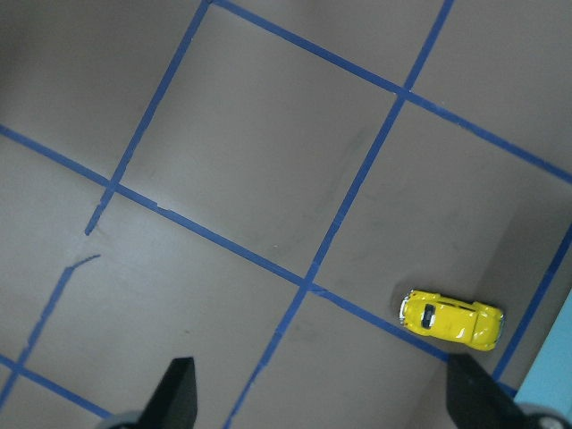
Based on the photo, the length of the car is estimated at 109 millimetres.
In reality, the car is 44 millimetres wide.
